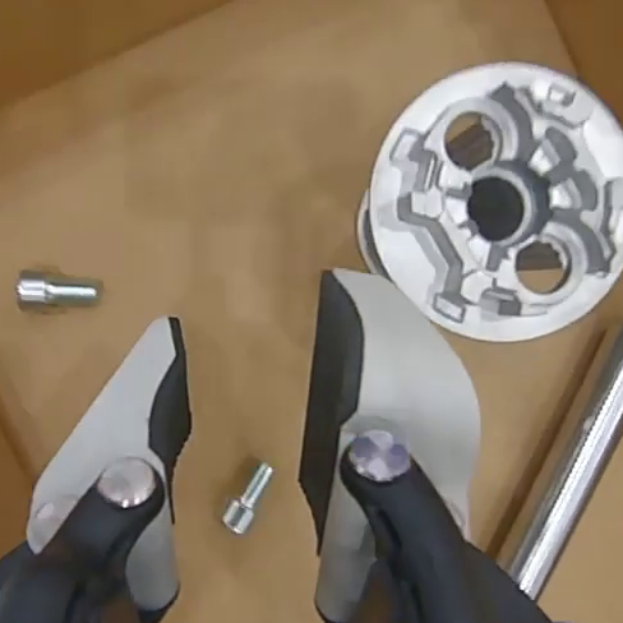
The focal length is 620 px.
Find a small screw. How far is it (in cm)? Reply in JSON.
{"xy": [239, 516], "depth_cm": 17.6}
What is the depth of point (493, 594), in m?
0.075
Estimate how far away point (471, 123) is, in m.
0.128
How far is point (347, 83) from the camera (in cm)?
17.4
